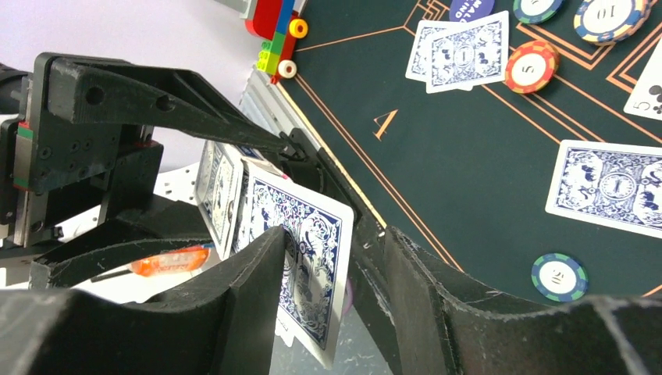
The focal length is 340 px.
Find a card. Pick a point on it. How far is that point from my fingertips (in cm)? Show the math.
Where the fingertips would meet: at (332, 252), depth: about 14.8 cm
Card: at (605, 191), depth: about 26.2 cm
Ahead = object depth - fingertip depth = 26.2 - 14.8 = 11.4 cm
Right of the fingertips: about 21.2 cm
Down from the fingertips: about -2.7 cm
Straight-line distance = sqrt(ahead^2 + right^2 + down^2) = sqrt(11.4^2 + 21.2^2 + (-2.7)^2) = 24.2 cm
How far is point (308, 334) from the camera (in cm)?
13.2
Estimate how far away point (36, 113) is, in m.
0.136
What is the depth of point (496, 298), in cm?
7.3
